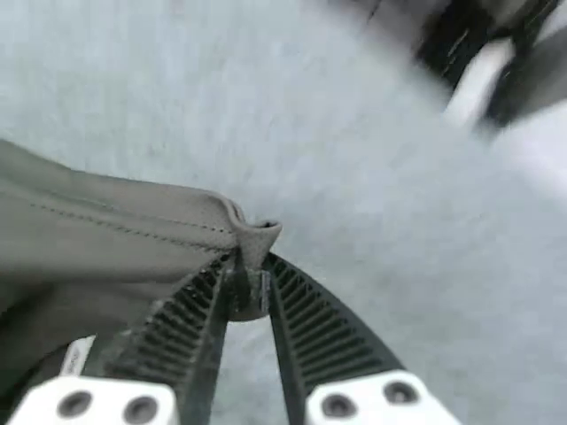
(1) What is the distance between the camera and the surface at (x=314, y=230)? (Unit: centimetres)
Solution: 28 cm.
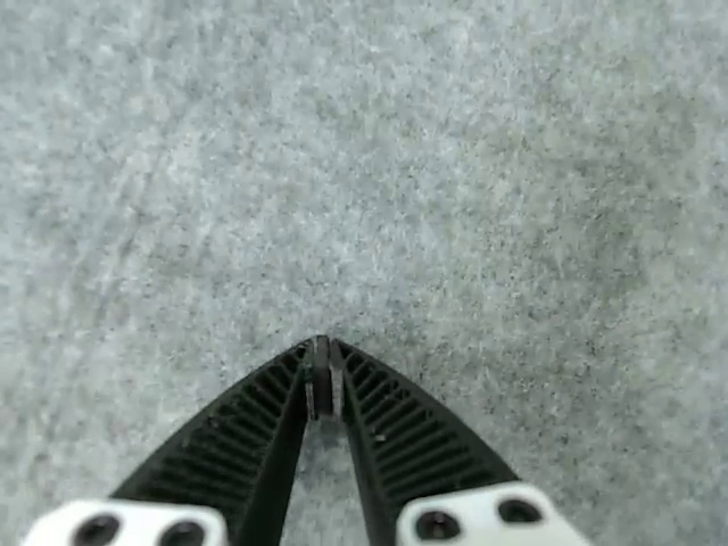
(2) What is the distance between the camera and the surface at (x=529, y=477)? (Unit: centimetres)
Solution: 13 cm.
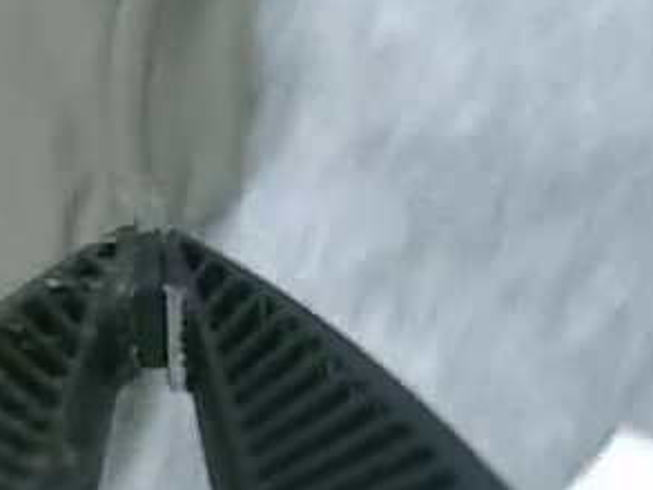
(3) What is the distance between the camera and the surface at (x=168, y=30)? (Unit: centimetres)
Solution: 19 cm.
